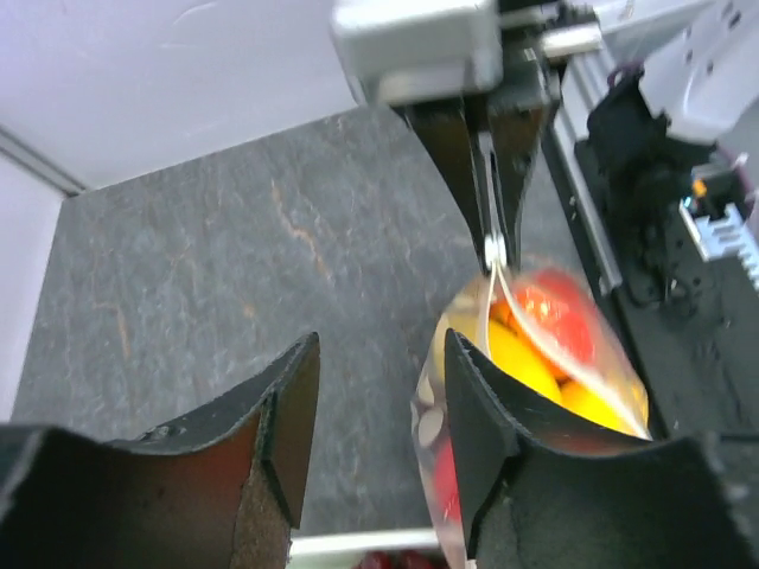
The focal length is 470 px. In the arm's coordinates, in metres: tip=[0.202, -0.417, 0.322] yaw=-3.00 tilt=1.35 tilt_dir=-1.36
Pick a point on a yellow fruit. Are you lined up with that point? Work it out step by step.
Yellow fruit: pixel (512, 355)
Going straight down, the gripper lands at: (488, 453)
Error right in the image ≈ 0.036 m
Error up in the image ≈ 0.034 m
Image right, in the arm's axes = (cos(yaw), sin(yaw)) = (cos(-3.00), sin(-3.00)) = (-0.990, -0.141)
Image up, in the arm's axes = (-sin(yaw), cos(yaw)) = (0.141, -0.990)
Move = error right × image right + error up × image up = 0.036 × (-0.990, -0.141) + 0.034 × (0.141, -0.990) = (-0.031, -0.039) m
New position = tip + move = (0.202, -0.417) + (-0.031, -0.039) = (0.171, -0.456) m
Distance to move = √((-0.031)² + (-0.039)²) = 0.050 m
Lined up (within 0.02 m)? 0.050 ≥ 0.02, so no
